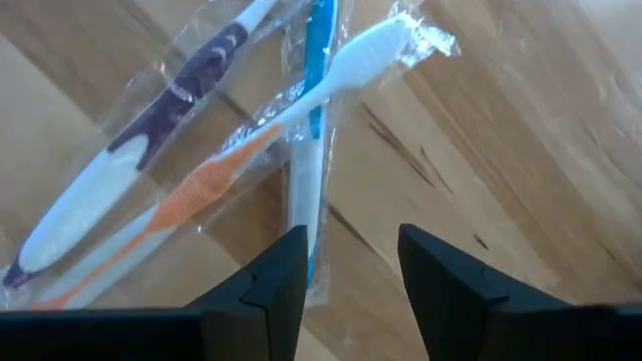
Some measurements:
If the end effector should aim straight at the toothbrush seen at <110, 174>, what in-plane move is needed? Round it. Jog 8 centimeters left and 2 centimeters up.
